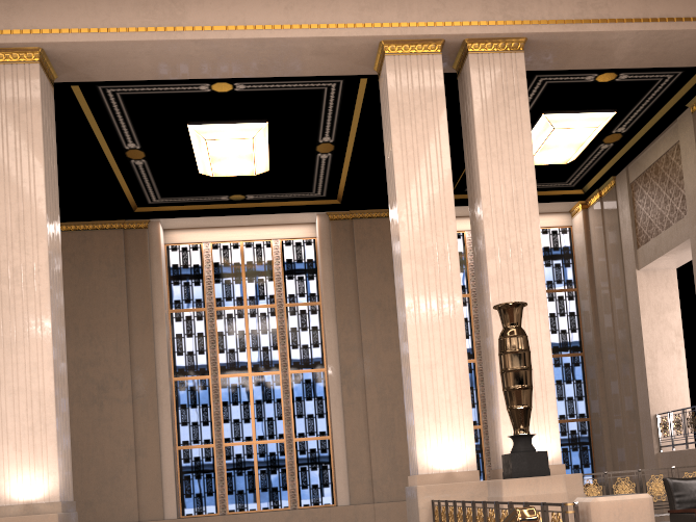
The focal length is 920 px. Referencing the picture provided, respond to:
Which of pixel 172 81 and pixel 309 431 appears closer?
pixel 172 81

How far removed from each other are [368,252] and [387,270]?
1.68 feet

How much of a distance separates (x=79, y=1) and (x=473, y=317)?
998 centimetres

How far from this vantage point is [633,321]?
53.9ft

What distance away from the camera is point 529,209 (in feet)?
37.2

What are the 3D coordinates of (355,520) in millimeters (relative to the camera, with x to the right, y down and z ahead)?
(124, 4741, 16374)

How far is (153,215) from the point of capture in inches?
698

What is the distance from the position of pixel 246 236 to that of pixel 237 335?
1.98 metres

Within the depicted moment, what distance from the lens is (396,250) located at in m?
11.4

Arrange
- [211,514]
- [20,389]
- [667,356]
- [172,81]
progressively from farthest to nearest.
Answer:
[211,514] → [667,356] → [172,81] → [20,389]

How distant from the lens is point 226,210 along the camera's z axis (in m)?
17.8

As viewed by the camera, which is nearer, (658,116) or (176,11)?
(176,11)

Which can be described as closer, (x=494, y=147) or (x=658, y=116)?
(x=494, y=147)

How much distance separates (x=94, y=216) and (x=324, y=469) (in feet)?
21.0

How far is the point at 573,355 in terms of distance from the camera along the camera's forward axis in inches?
727

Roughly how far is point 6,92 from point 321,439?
908 centimetres

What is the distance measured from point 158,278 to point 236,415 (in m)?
2.99

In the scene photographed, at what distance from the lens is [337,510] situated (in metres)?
16.4

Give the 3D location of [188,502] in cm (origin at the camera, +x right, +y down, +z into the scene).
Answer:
(-306, 460, 1718)

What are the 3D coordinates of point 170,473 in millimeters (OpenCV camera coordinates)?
(-3312, 3922, 16730)

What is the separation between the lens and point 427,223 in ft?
36.7

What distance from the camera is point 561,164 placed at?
16.9 metres

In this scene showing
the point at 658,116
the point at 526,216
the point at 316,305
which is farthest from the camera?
the point at 316,305
